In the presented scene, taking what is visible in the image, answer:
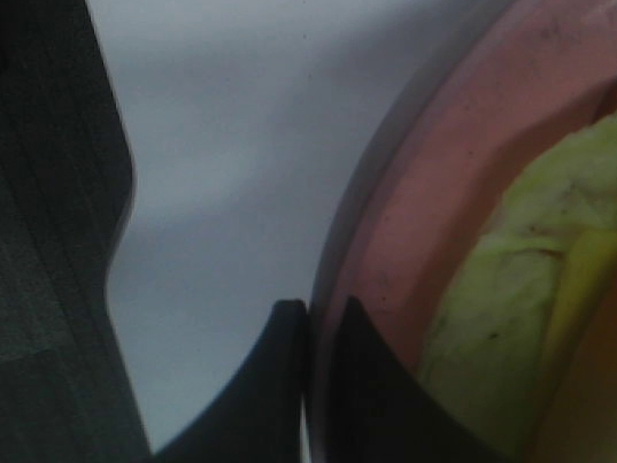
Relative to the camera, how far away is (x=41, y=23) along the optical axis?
2.795 feet

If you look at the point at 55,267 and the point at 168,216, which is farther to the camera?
the point at 55,267

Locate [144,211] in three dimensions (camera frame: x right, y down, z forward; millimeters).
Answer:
(-65, -8, 228)

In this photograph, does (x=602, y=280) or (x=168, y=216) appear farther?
(x=168, y=216)

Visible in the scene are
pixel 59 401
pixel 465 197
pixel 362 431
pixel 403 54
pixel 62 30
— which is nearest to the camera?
pixel 362 431

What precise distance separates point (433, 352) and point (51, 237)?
1.00 meters

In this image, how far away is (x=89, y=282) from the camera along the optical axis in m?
1.07

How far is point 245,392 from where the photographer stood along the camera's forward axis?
0.272ft

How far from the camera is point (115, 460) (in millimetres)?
1277

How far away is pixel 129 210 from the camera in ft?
0.75

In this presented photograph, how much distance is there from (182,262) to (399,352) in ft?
0.44

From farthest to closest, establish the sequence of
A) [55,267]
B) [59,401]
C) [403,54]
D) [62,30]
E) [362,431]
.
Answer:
[59,401]
[55,267]
[62,30]
[403,54]
[362,431]

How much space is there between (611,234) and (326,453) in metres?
0.07

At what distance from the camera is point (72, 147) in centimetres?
94.7

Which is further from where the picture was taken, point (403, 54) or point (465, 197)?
point (403, 54)

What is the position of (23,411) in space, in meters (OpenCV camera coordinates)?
(-0.557, 0.351, 1.164)

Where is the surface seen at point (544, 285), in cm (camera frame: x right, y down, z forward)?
(4.7, 1.1, 11.6)

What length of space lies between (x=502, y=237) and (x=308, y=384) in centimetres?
4.8

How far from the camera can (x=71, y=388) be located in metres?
1.17

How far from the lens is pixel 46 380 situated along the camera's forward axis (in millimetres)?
1145

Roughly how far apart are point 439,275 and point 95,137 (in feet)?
3.05

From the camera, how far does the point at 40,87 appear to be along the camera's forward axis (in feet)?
2.92

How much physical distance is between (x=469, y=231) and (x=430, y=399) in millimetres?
44
